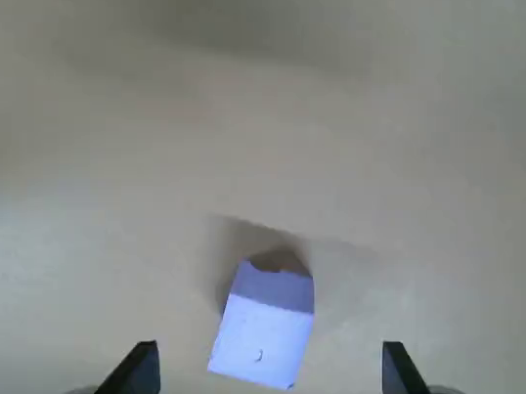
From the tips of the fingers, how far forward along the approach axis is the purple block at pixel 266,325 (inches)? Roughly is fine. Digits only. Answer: 3
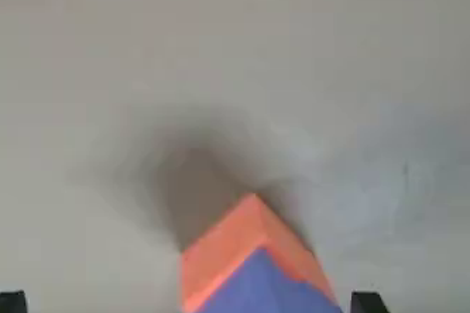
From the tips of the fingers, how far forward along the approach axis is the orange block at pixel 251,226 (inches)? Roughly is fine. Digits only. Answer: 5
